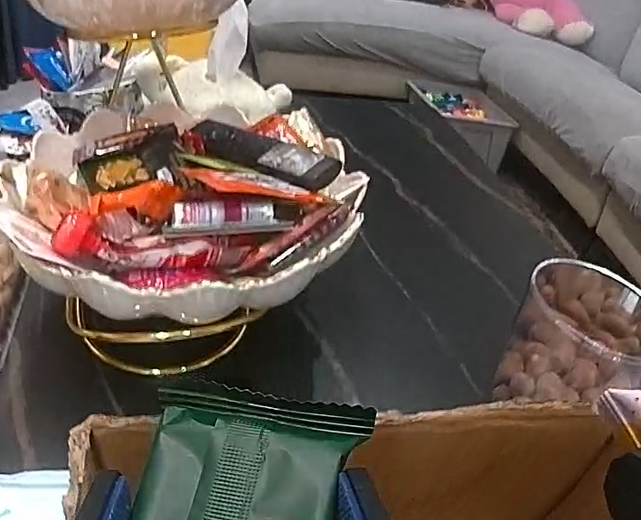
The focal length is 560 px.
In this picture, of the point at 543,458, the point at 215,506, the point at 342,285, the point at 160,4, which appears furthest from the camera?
the point at 342,285

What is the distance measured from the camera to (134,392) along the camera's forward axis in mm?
368

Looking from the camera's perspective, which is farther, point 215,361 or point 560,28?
point 560,28

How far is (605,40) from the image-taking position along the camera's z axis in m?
1.832

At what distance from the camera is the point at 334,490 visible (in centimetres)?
11.1

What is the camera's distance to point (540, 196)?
1592 millimetres

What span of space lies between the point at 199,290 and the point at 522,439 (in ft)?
0.611

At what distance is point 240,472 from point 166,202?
0.877 feet

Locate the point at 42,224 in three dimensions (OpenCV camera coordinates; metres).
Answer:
(-0.190, -0.029, 0.351)

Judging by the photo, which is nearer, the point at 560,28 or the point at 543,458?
the point at 543,458

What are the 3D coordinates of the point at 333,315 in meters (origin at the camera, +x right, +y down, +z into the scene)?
(0.011, 0.046, 0.465)

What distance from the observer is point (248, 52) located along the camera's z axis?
178.8cm

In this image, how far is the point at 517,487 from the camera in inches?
9.13

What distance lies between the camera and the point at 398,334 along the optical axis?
0.458 meters

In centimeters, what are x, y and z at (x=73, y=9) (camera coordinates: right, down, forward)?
(-16.4, -18.4, 33.7)

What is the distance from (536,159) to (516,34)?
2.035 ft

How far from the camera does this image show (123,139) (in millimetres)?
444

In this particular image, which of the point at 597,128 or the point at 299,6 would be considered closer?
the point at 597,128

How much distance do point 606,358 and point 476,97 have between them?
163.3 cm

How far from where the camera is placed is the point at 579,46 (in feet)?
6.351

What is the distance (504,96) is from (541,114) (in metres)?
0.214

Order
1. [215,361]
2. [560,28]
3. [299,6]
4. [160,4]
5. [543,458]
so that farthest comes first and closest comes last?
[560,28] → [299,6] → [215,361] → [160,4] → [543,458]

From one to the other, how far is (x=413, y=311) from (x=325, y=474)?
0.380 metres
